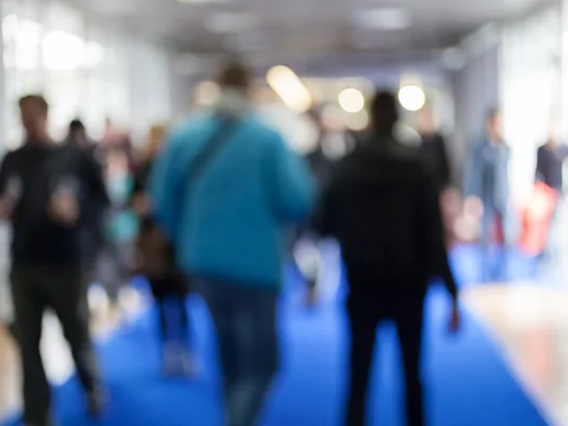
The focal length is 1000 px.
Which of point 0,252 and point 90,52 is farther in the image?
point 90,52

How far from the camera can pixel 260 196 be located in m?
3.59

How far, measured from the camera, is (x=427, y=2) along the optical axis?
13.0 m

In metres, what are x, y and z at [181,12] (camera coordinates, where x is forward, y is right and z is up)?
(13.78, -1.42, 2.78)

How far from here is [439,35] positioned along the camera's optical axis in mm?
17611

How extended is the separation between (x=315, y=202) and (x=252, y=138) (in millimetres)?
391

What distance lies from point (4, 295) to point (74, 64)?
298 inches

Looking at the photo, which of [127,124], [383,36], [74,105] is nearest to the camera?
[74,105]

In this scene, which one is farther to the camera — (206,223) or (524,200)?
(524,200)

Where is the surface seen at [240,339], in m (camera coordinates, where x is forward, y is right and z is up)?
(3.62, -0.16, -0.46)

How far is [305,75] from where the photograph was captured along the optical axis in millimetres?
21250

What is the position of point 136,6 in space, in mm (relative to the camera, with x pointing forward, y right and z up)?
(13022, -1923, 2696)

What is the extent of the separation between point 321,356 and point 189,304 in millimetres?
2322

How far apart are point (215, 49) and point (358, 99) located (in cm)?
521

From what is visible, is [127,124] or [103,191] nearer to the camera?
[103,191]

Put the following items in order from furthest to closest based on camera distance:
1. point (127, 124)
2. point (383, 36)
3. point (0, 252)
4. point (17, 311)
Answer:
point (383, 36)
point (127, 124)
point (0, 252)
point (17, 311)

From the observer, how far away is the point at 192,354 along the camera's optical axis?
6855 millimetres

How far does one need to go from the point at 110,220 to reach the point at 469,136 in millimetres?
11986

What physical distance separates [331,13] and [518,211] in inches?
154

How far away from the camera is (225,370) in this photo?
3709 millimetres

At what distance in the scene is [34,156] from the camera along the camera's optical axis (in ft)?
14.3

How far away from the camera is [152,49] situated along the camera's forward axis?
58.7 feet

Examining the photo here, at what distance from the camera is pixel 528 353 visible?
7.04m
